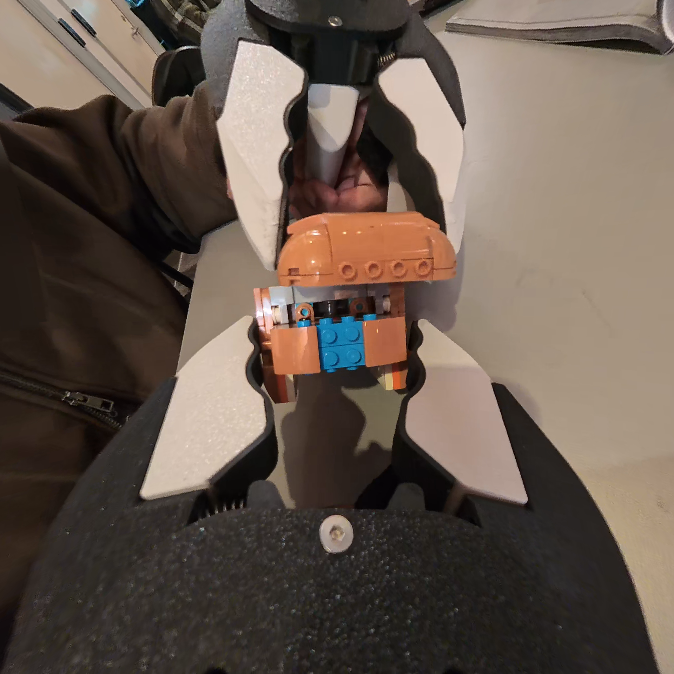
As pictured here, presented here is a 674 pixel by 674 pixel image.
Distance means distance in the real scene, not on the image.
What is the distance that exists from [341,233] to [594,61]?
228 mm

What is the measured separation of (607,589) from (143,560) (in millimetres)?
79

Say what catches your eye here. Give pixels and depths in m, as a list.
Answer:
- desk (547, 255): 0.142 m

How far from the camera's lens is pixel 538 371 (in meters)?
0.125

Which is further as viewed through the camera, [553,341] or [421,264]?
[553,341]

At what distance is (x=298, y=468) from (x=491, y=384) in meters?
0.118

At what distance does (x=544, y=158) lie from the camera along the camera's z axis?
16.4 centimetres

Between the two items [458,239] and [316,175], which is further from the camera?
[316,175]

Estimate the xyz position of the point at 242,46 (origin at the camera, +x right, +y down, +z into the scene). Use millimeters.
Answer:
(-36, -111, 108)

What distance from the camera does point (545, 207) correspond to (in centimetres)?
15.3

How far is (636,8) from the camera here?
0.523 ft

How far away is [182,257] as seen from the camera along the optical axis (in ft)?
7.591

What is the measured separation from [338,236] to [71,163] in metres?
0.335

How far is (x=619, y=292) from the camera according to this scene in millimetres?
122

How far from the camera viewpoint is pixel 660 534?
0.091m

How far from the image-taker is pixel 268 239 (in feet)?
0.300

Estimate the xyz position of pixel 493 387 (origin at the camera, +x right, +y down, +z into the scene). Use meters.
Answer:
(0.049, 0.016, 0.088)

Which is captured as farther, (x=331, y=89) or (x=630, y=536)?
(x=331, y=89)
